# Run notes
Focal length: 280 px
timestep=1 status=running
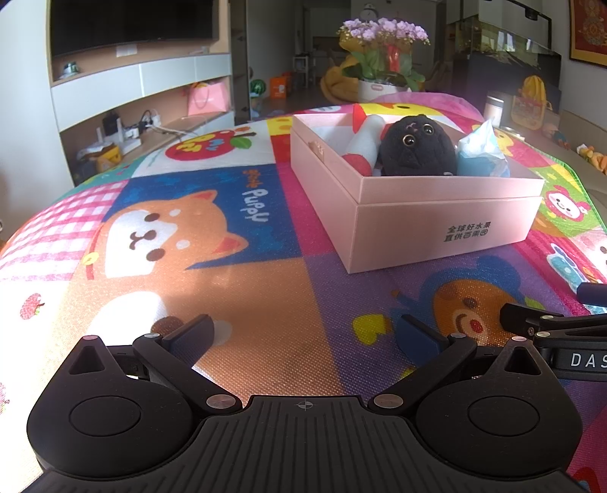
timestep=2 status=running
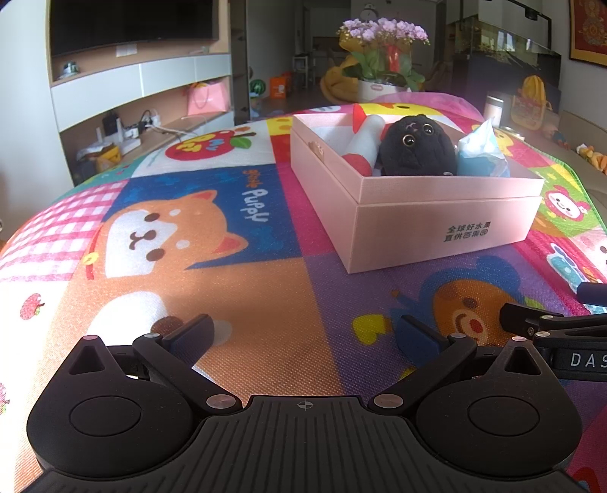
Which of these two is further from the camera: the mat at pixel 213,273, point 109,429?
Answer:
the mat at pixel 213,273
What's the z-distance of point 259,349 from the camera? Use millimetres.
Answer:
around 142 millimeters
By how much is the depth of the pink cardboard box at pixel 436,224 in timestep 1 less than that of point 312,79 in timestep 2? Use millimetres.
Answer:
4580 millimeters
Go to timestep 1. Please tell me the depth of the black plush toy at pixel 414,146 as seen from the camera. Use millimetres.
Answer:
around 211 millimeters
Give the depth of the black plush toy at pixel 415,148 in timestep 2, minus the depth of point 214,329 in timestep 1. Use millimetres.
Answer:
59 millimeters
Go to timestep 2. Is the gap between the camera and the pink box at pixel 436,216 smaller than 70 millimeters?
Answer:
nope
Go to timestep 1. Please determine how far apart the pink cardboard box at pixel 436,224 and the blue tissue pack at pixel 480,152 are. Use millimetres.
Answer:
around 110 millimeters
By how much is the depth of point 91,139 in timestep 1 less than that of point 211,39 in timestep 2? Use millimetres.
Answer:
591 millimeters
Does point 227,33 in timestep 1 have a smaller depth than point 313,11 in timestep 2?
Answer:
yep
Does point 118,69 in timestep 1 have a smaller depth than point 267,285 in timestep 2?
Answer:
nope
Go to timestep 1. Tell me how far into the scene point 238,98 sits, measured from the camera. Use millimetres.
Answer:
around 2262 millimeters
